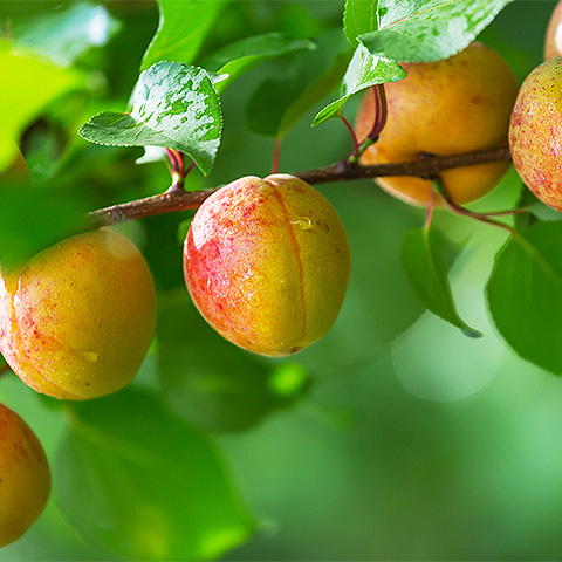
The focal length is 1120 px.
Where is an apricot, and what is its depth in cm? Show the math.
Position in the image: (268, 264)
Opposite edges: (249, 177), (287, 353)
Apparent size = √((287 − 249)² + (353 − 177)²) = 180 px
Actual size ≈ 4.4 cm
Depth = focal length × actual size ÷ apparent size = 1120 × 4.4 ÷ 180 = 27.4 cm
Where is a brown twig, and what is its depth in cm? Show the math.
Position in the image: (314, 178)
Opposite edges: (93, 213), (507, 150)
Apparent size = √((507 − 93)² + (213 − 150)²) = 419 px
Actual size ≈ 11.5 cm
Depth = focal length × actual size ÷ apparent size = 1120 × 11.5 ÷ 419 = 30.7 cm
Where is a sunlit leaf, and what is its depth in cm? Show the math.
Position in the image: (166, 115)
Opposite edges: (82, 125), (219, 108)
Apparent size = √((219 − 82)² + (125 − 108)²) = 138 px
Actual size ≈ 3.3 cm
Depth = focal length × actual size ÷ apparent size = 1120 × 3.3 ÷ 138 = 26.8 cm
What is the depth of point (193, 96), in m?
0.27
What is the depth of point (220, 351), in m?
0.40
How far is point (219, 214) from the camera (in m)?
0.28
